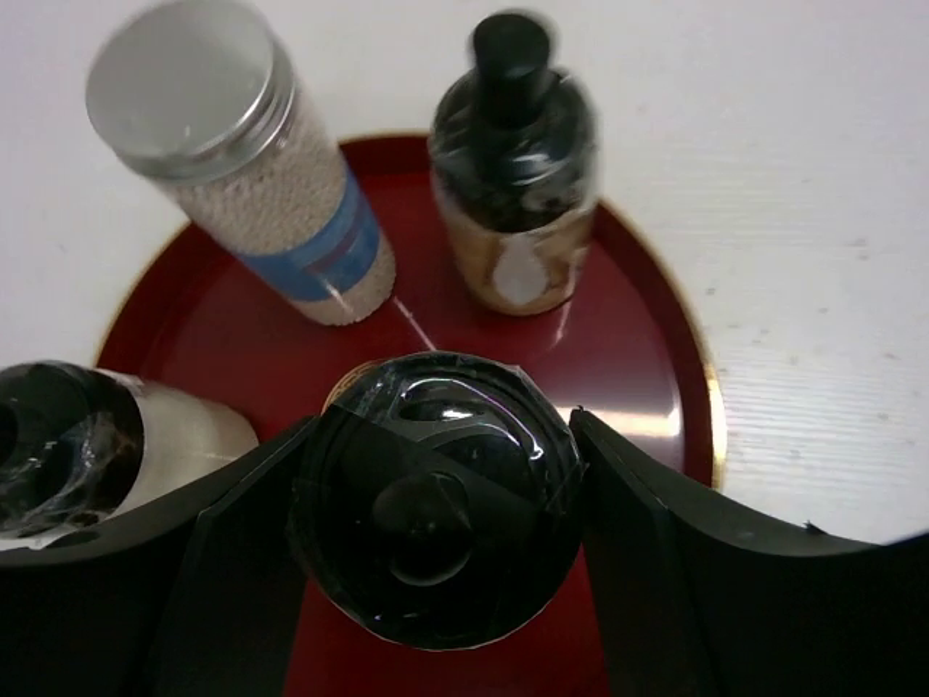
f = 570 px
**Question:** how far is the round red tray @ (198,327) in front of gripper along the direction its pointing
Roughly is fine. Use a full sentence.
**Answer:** To be level with the round red tray @ (198,327), the gripper must still advance 13cm.

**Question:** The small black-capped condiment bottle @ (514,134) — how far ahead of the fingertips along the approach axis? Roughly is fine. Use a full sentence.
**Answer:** To be level with the small black-capped condiment bottle @ (514,134), the gripper must still advance 9cm.

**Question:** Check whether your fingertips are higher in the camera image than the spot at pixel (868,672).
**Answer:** Yes.

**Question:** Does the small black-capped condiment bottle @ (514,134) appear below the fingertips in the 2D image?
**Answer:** No.

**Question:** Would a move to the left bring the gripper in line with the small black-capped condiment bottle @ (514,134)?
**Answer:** No

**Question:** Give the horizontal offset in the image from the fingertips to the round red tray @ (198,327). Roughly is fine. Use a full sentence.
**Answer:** Taken left-right from the claw, the round red tray @ (198,327) is located 14cm left.

